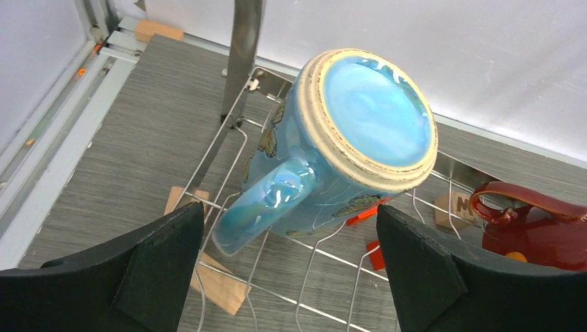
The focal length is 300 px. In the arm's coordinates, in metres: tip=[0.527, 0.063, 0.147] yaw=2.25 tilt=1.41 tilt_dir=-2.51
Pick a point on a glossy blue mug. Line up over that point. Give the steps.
Glossy blue mug: pixel (347, 144)
Going straight down, the gripper lands at: (288, 203)
Gap right in the picture ≈ 0.014 m
Gap up in the picture ≈ 0.011 m
Picture right, in the arm's axes = (cos(yaw), sin(yaw)) = (cos(2.25), sin(2.25)) = (-0.628, 0.778)
Picture up, in the arm's axes = (-sin(yaw), cos(yaw)) = (-0.778, -0.628)
Move = gap right × picture right + gap up × picture up = 0.014 × (-0.628, 0.778) + 0.011 × (-0.778, -0.628) = (-0.017, 0.004) m
New position = tip + move = (0.527, 0.063) + (-0.017, 0.004) = (0.510, 0.067) m
Distance to move = √((-0.017)² + 0.004²) = 0.017 m
Lined up before the move (within 0.02 m)? 0.017 < 0.02, so yes
